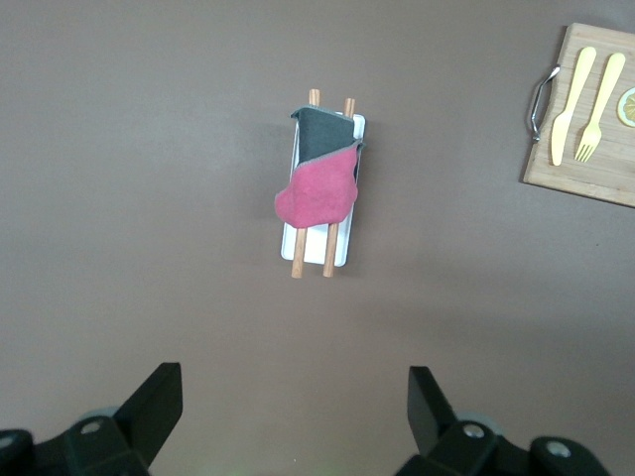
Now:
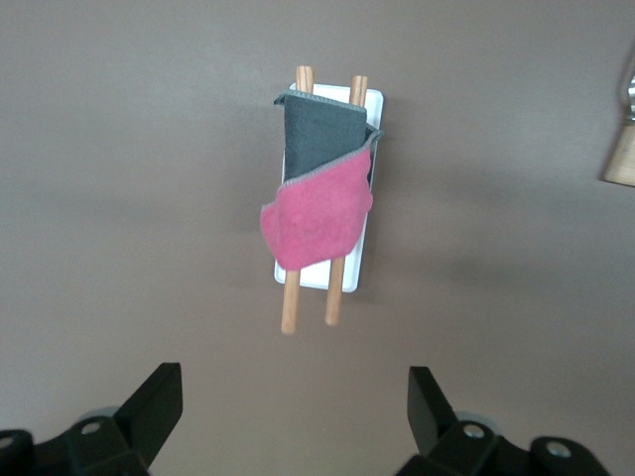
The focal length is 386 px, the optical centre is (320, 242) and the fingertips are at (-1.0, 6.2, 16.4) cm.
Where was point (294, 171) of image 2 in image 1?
[305, 157]
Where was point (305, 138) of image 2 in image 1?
[313, 135]
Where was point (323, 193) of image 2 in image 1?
[325, 174]
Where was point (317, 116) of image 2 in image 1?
[323, 121]
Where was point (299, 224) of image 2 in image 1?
[308, 193]
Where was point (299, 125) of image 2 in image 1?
[310, 126]
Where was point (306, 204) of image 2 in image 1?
[313, 180]
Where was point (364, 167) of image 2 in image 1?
[352, 159]
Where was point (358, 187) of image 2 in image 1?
[348, 173]
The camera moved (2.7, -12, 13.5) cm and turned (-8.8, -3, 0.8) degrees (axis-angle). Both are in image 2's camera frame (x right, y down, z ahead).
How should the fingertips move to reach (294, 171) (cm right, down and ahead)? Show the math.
In image 1: (305, 157)
Lens distortion: small
With the camera's turn undone = (305, 157) rotated by (8.8, 3, -0.8) degrees = (323, 92)
Disparity in y = 92 - 171 = -79 px
Pixels from centre = 92 - 242 = -150 px
Depth = (focal length * move down - pixels from centre * move ahead) / disparity = (386 * (-12) - (-150) * 13.5) / (-79) = (-4632 - (-2025)) / (-79) = -2607 / (-79) = 33.0 cm
Right of the camera = (x - centre x) * depth / focal length = (294 - 320) * 33.0 / 386 = -2.2 cm
Down from the camera = (y - centre y) * depth / focal length = (171 - 242) * 33.0 / 386 = -6.1 cm
Offset = (right, down, depth) - fingertips = (-2.2, -6.1, 33.0) - (-1.0, 6.2, 16.4) = (-1.2, -12.3, 16.6) cm
If I closed now, would that point be between the fingertips? no
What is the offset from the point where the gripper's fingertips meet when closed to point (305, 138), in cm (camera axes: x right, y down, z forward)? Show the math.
In image 1: (313, 135)
Lens distortion: small
With the camera's turn undone = (313, 135) rotated by (8.8, 3, -0.8) degrees = (331, 68)
Disparity in y = 68 - 138 = -70 px
Pixels from centre = 68 - 242 = -174 px
Depth = (focal length * move down - pixels from centre * move ahead) / disparity = (386 * (-12) - (-174) * 13.5) / (-70) = (-4632 - (-2349)) / (-70) = -2283 / (-70) = 32.6 cm
Right of the camera = (x - centre x) * depth / focal length = (305 - 320) * 32.6 / 386 = -1.3 cm
Down from the camera = (y - centre y) * depth / focal length = (138 - 242) * 32.6 / 386 = -8.8 cm
Offset = (right, down, depth) - fingertips = (-1.3, -8.8, 32.6) - (-1.0, 6.2, 16.4) = (-0.3, -15.0, 16.2) cm
If I closed now, would that point be between the fingertips? no
